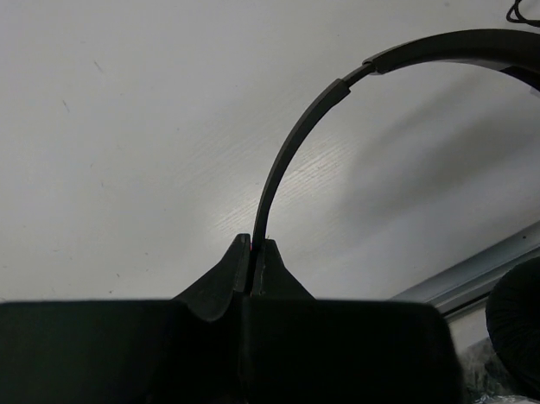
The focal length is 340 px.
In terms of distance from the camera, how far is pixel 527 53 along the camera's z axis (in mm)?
95

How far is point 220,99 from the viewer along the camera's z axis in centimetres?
34.6

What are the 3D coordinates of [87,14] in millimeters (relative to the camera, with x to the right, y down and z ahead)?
(-203, -209, 376)

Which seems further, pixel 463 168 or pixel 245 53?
pixel 245 53

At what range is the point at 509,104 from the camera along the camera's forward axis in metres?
0.279

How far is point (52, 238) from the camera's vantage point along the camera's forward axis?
1.397 feet

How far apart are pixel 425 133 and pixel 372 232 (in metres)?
0.101

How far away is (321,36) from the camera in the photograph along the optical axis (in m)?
0.313

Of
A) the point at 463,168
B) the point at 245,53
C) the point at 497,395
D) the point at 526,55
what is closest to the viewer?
the point at 526,55

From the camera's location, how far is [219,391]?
6.4 cm

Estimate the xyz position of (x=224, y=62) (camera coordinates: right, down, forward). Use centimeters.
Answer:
(-4.6, -14.0, 34.0)

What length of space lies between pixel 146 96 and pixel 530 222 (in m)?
0.388

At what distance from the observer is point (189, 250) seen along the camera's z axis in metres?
0.375

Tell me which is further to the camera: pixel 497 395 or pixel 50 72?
pixel 50 72

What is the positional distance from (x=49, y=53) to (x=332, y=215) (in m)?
0.375

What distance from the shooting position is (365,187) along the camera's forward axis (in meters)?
0.317

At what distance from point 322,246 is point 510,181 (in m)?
0.171

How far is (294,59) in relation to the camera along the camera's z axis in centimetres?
32.2

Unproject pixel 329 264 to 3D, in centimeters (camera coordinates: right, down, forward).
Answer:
(5.9, 6.2, 33.5)

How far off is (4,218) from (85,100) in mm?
203

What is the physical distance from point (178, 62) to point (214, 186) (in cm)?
13.5

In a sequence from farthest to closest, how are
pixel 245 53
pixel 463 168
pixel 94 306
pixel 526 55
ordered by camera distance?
1. pixel 245 53
2. pixel 463 168
3. pixel 526 55
4. pixel 94 306

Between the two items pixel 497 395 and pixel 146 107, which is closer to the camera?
pixel 497 395
